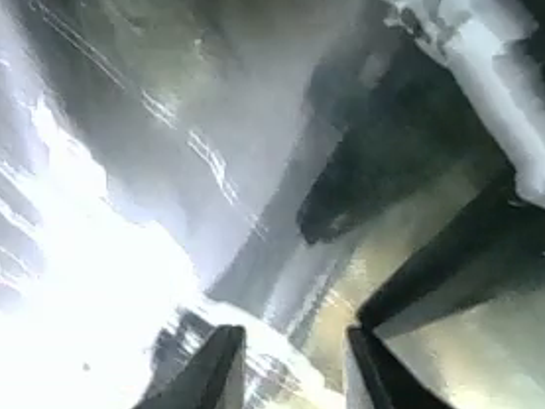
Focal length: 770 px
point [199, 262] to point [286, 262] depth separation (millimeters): 27
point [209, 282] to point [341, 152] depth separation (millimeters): 74
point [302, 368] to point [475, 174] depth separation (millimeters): 101
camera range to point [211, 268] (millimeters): 169
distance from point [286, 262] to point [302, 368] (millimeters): 56
